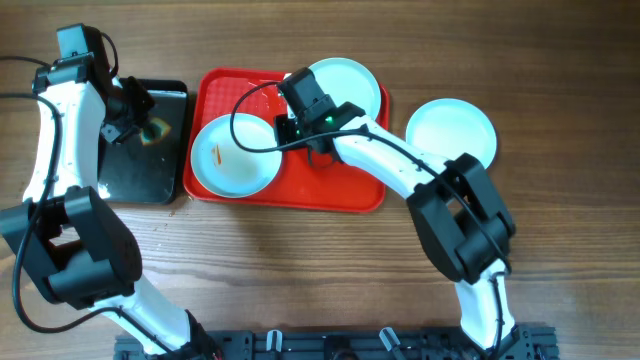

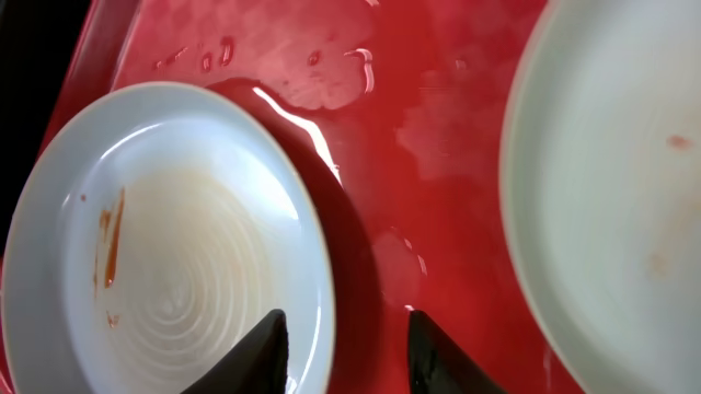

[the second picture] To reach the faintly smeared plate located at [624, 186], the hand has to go right.
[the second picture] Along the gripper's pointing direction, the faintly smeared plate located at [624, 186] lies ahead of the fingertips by 3.3 cm.
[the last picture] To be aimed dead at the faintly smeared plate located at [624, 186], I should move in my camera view up.
